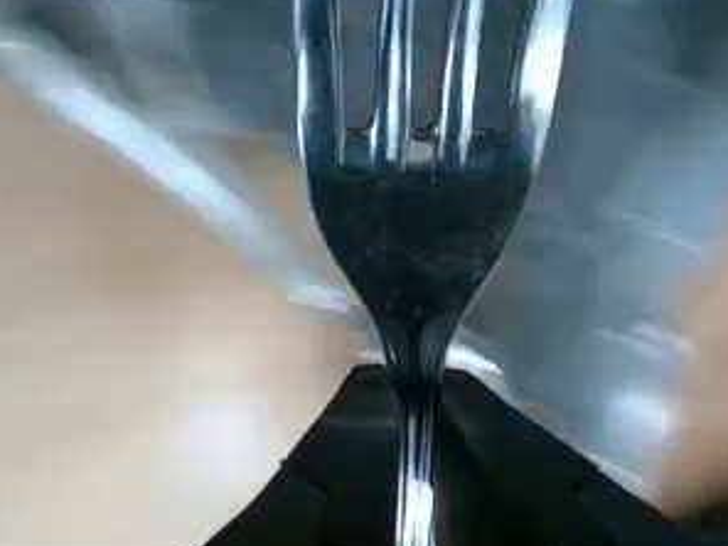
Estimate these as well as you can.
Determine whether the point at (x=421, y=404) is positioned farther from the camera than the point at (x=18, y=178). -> No.
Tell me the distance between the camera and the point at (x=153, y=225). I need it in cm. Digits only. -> 17.1
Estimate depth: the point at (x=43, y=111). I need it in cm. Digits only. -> 14.6
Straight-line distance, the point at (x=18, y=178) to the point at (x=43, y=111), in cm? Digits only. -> 1.5
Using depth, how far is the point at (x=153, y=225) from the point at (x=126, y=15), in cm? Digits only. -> 4.6
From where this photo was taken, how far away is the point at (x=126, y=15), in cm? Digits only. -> 14.4
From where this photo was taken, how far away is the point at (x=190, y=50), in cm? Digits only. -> 15.3
